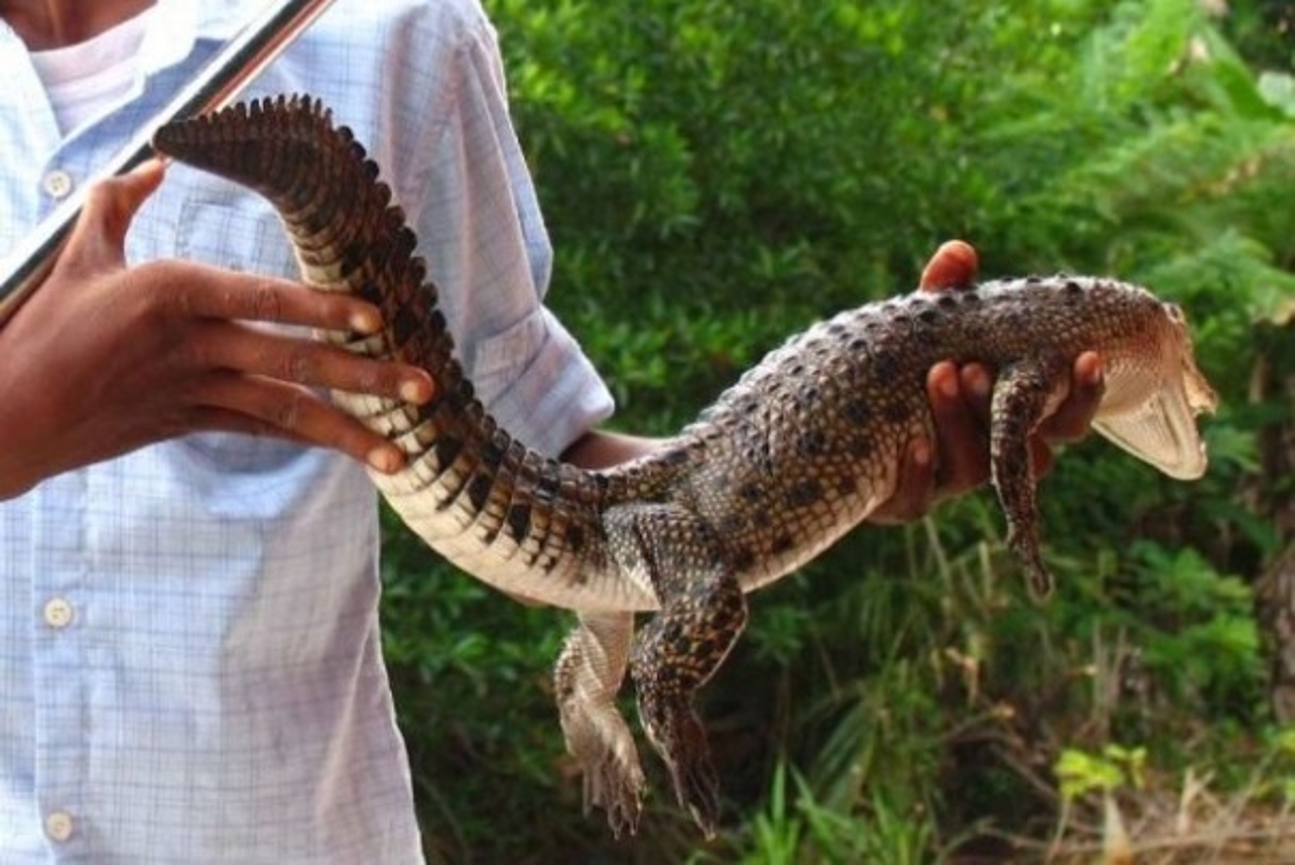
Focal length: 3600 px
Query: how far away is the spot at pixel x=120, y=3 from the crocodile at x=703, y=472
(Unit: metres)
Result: 0.28
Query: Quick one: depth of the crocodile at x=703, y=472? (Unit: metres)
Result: 1.26
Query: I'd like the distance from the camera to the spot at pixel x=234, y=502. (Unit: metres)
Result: 1.30
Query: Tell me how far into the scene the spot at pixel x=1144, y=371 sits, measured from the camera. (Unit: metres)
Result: 1.38
